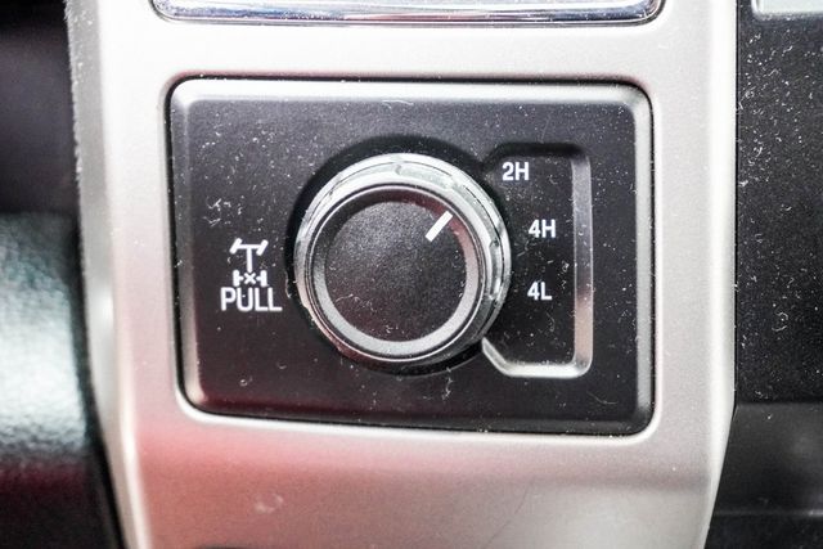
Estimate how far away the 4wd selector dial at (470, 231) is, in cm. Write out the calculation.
Endpoints: (292, 259), (511, 259)
True span ≈ 4.1 cm
Span in the image = 511 - 292 = 219 px
Focal length ≈ 1670 px
Depth = focal length × true span / span in the image = 1670 × 4.1 / 219 = 31.3 cm
